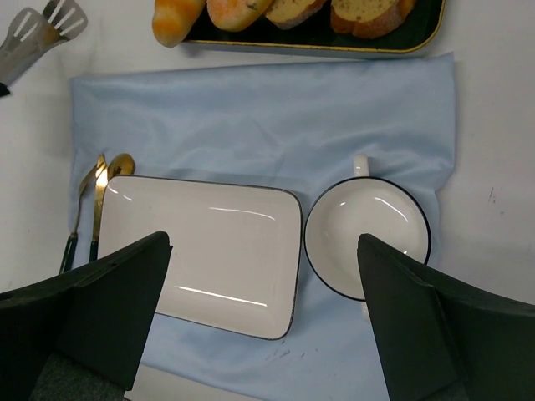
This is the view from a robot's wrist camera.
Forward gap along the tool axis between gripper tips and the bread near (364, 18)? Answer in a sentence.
The along-axis distance from the fingertips to the bread near (364, 18) works out to 24.7 cm.
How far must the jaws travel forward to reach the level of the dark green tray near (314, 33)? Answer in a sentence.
In the pointing direction, the distance still to close between the jaws and the dark green tray is 27.2 cm.
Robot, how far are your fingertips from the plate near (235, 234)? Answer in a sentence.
The plate near (235, 234) sits 21.1 cm from the gripper's fingertips.
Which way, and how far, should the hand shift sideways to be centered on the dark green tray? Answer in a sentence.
The side offset from the fingertips to the dark green tray works out to 4.6 cm to the right.
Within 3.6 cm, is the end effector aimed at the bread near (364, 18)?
No.
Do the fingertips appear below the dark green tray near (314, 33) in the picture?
Yes.
